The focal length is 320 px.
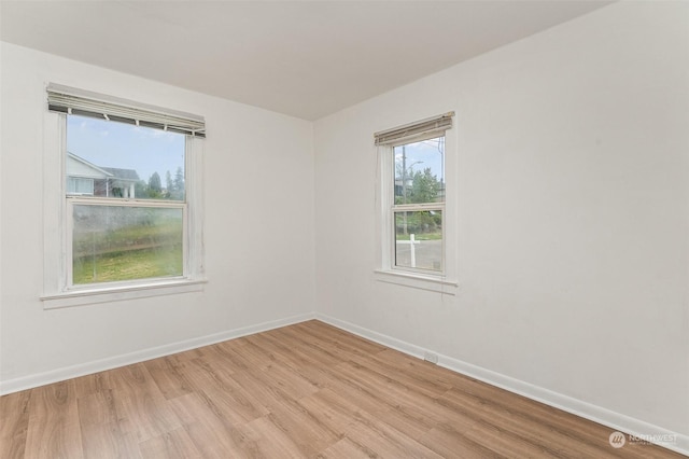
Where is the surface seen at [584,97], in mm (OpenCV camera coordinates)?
(1517, -835, 2014)

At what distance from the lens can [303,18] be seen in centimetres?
204

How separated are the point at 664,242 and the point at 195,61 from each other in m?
3.43

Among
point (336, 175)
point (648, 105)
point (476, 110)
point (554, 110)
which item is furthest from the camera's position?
point (336, 175)

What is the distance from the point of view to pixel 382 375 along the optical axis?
2.60 metres

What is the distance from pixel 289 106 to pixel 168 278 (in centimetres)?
223

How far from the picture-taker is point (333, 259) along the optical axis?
3.93 meters

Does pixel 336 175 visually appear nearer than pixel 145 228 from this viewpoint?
No

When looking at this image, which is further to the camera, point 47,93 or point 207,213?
point 207,213

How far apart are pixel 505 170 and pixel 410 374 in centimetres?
177

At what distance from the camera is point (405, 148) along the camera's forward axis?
3.25m

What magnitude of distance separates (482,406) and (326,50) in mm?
2779

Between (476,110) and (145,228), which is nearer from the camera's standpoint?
(476,110)

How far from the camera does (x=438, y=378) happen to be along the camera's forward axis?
253 centimetres

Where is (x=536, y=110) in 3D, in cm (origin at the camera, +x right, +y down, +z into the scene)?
(134, -83, 222)

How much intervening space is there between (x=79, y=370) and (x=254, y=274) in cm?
168

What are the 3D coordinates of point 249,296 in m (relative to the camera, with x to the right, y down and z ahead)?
(-1.08, 0.76, 3.61)

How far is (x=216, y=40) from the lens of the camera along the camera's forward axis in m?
2.29

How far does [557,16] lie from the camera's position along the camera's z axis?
201 centimetres

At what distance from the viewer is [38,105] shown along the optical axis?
2.46 m

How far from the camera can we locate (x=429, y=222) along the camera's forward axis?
9.88ft

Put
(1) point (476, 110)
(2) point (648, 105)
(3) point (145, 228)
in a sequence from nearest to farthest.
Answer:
(2) point (648, 105) → (1) point (476, 110) → (3) point (145, 228)

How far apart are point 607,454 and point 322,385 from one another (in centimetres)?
175
